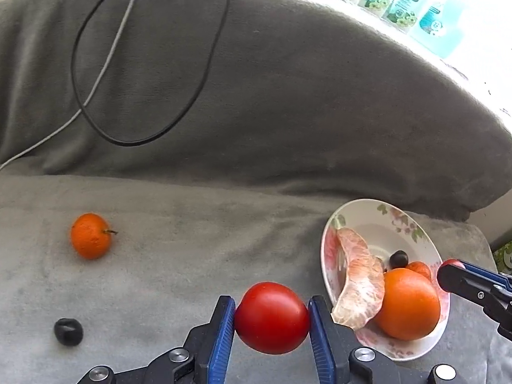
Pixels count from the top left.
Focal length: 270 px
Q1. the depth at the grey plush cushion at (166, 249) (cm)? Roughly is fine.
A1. 22 cm

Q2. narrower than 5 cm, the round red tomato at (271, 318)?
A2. yes

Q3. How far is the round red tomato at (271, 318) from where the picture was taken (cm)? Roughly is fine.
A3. 10 cm

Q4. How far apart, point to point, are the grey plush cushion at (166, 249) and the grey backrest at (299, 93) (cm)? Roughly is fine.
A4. 18 cm

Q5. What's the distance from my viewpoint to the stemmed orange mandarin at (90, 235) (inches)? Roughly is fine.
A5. 7 in

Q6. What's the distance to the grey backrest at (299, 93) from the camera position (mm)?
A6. 219 mm

